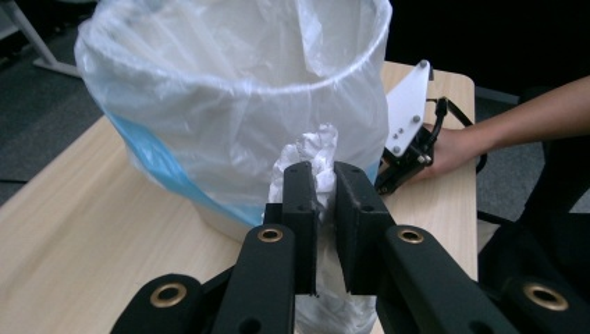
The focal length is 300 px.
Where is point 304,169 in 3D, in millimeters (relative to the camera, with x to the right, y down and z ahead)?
(4, 1, 106)

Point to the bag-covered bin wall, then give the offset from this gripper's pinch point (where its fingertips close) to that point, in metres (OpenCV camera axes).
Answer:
(237, 89), offset (-0.041, -0.048, 0.050)

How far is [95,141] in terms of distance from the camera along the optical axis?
483 mm

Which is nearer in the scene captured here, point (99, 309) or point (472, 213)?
point (99, 309)

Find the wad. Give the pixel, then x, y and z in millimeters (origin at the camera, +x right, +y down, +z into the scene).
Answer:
(311,152), at (7, -6, 127)

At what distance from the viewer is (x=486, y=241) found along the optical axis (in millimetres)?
461

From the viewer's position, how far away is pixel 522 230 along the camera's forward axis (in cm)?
45.0

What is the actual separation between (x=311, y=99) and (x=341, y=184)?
8.2 centimetres

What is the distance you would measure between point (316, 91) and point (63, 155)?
479mm

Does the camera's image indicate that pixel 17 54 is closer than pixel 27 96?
No

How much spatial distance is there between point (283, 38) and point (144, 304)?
309mm

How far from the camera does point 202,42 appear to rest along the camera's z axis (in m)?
0.306

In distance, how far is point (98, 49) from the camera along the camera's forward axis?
0.193 m

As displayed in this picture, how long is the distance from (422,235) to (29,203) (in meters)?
0.519

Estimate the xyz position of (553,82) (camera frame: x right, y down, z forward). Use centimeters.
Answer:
(98.2, -31.6, 113.1)

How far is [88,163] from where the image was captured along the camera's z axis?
453mm

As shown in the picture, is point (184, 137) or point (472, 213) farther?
point (472, 213)

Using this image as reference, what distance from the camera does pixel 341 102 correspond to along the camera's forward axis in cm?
17.3

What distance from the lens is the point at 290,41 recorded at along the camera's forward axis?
315 mm
